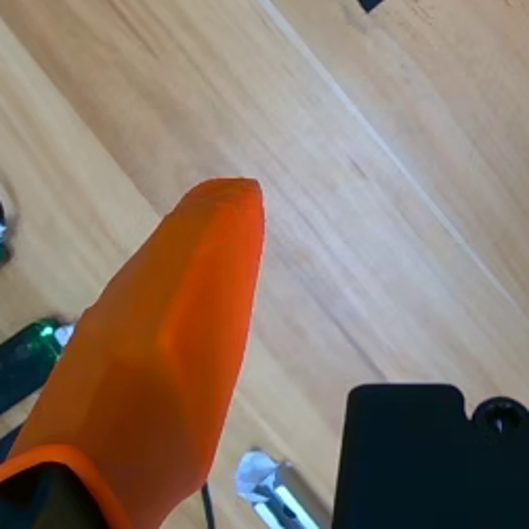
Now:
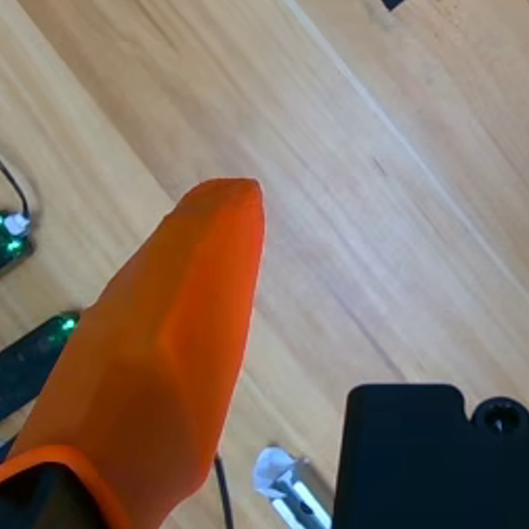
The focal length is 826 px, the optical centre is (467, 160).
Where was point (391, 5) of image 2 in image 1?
[368, 7]
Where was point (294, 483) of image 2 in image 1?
[277, 487]
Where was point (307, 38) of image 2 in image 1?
[285, 41]
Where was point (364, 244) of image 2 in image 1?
[344, 247]
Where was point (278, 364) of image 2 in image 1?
[259, 368]
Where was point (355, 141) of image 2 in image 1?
[334, 144]
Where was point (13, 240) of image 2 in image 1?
out of view
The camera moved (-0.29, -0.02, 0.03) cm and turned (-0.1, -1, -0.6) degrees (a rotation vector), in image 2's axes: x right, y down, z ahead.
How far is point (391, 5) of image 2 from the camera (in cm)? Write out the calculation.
In image 1: (368, 7)
Lens distortion: small
Corrected for the turn = (368, 7) rotated by (0.1, 1, 0.6) degrees = (384, 5)
Parallax in x = 384 - 391 = -7 px, too small to triangulate
Estimated depth ~ 33.6 cm
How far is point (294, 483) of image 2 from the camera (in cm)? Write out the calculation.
In image 1: (277, 487)
Lens distortion: small
Corrected for the turn = (277, 487) rotated by (0.1, 1, 0.6) degrees = (289, 482)
Parallax in x = 289 - 294 = -5 px, too small to triangulate
Estimated depth ~ 33.0 cm
